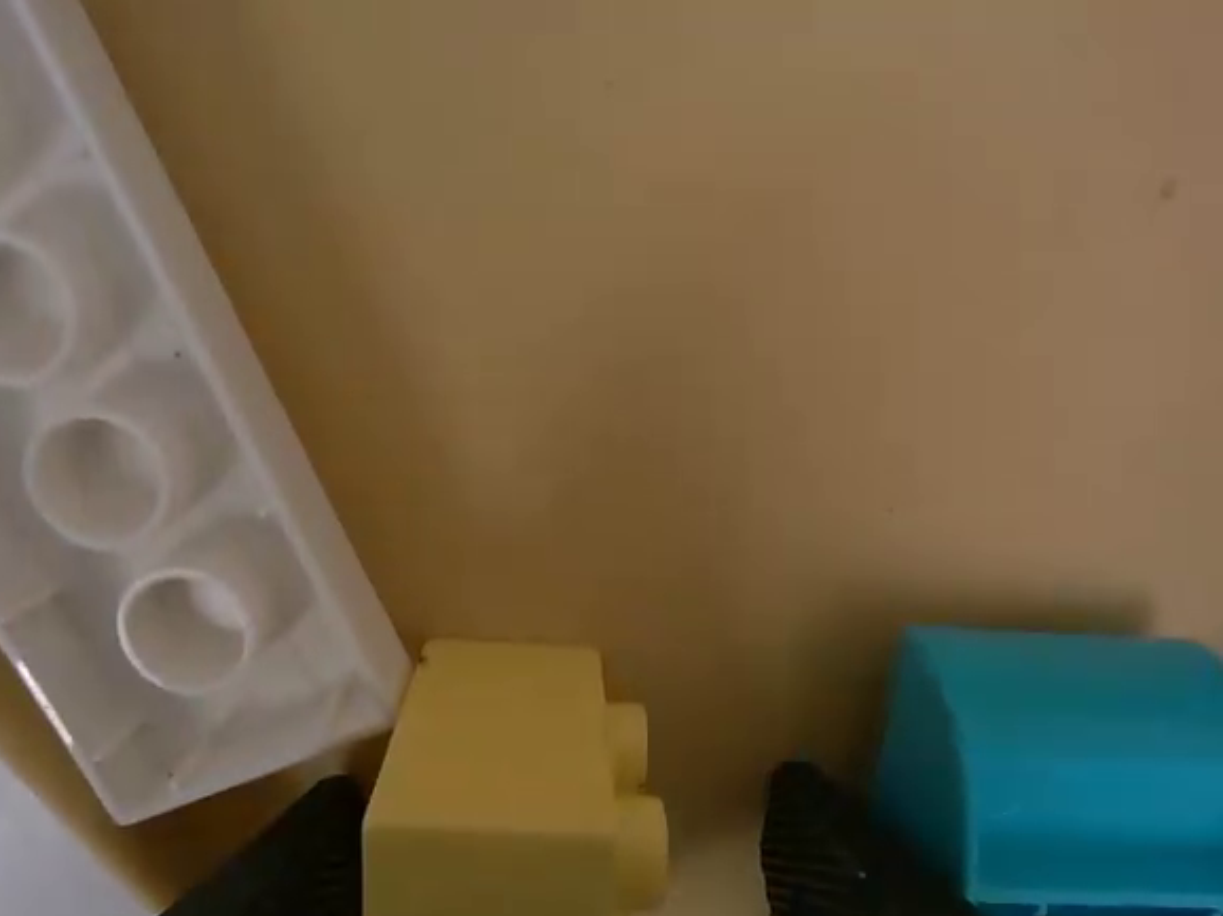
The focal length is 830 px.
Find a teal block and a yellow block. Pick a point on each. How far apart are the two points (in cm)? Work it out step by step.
Teal block: at (1075, 741), depth ≈ 7.5 cm
Yellow block: at (487, 828), depth ≈ 6.1 cm
Offset across the image ≈ 5.3 cm
Depth offset = 7.5 - 6.1 = 1.4 cm
Total distance = √(offset across the image² + depth offset²) = √(5.3² + 1.4²) = 5.5 cm
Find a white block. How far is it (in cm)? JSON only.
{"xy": [98, 479], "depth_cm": 7.6}
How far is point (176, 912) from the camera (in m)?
0.062
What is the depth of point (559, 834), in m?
0.061
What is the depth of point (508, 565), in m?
0.090
